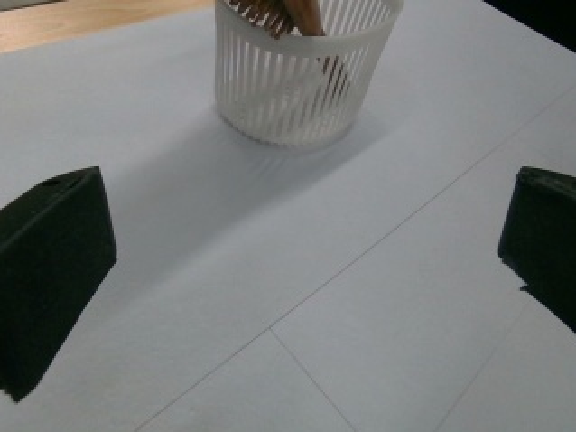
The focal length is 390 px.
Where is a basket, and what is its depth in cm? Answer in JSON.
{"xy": [297, 85], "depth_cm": 24.9}
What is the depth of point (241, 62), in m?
0.25
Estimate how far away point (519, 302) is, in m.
0.25
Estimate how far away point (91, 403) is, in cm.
17.7
